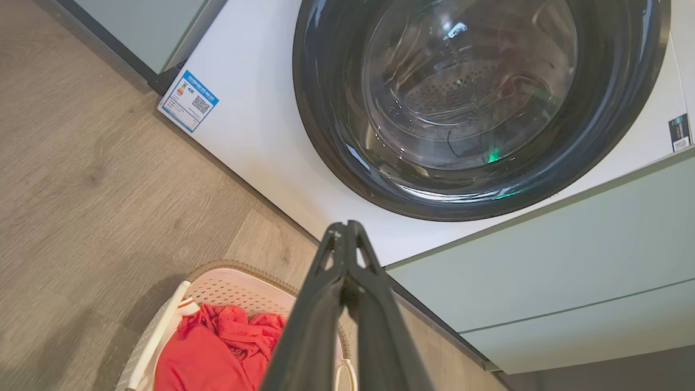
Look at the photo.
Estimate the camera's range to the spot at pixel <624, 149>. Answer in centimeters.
around 44.8 cm
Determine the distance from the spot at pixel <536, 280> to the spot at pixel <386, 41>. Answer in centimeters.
around 68.2 cm
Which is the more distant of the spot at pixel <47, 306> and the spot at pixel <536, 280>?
the spot at pixel <536, 280>
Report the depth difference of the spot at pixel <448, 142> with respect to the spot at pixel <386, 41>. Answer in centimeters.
around 8.8 cm
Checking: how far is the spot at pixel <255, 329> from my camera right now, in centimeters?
around 46.2 cm
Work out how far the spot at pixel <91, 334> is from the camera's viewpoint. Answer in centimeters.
around 37.9 cm
